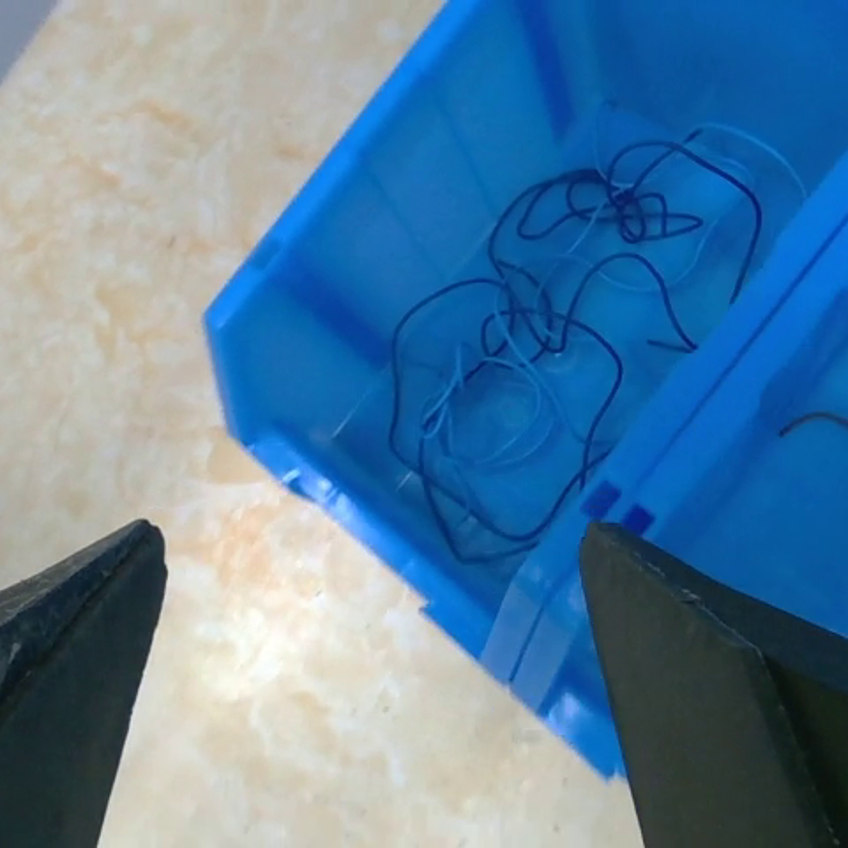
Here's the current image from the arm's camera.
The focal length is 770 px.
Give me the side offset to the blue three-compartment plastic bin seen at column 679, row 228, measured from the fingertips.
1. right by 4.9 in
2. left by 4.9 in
1.
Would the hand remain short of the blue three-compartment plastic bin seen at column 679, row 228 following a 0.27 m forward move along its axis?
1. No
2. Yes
1.
